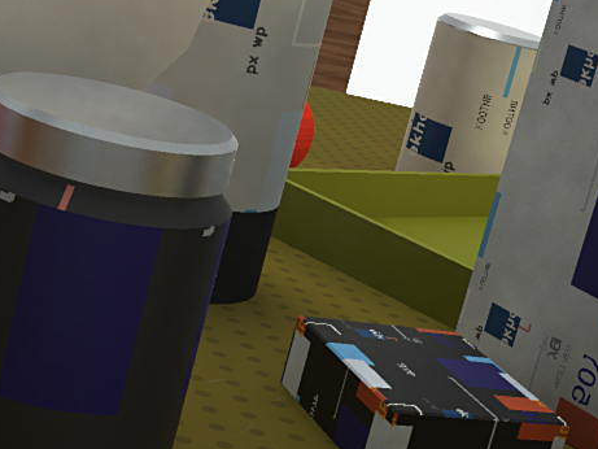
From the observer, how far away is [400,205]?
2.749 ft

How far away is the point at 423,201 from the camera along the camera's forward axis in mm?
852

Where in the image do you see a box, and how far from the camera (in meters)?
[422, 409], 0.479 meters

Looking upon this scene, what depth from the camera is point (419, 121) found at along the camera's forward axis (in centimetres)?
91.6

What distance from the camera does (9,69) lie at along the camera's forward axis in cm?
43.8

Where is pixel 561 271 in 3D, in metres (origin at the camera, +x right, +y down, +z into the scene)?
(0.099, 0.018, 0.568)

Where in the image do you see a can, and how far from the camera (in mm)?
[468,96], 894 mm

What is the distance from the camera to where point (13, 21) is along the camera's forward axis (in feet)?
1.42

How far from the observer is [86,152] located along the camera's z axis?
1.174ft

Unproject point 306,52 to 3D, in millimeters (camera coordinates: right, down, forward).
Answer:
(3, -69, 605)

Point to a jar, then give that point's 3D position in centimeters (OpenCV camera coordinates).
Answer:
[65,305], at (-5.5, 1.9, 36.4)

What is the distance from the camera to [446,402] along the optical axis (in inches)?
19.34

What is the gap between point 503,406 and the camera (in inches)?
19.74
